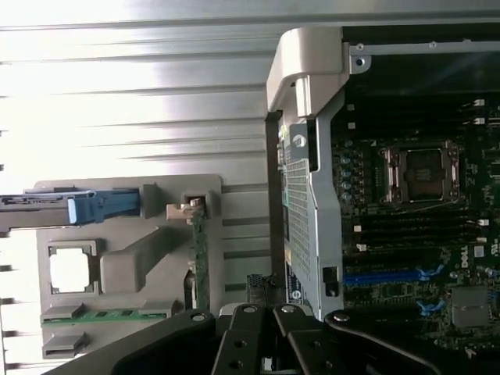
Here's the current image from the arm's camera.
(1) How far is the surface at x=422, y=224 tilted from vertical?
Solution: About 89°
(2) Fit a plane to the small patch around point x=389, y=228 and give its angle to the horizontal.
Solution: About 4°
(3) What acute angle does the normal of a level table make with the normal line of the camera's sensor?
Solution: About 1°
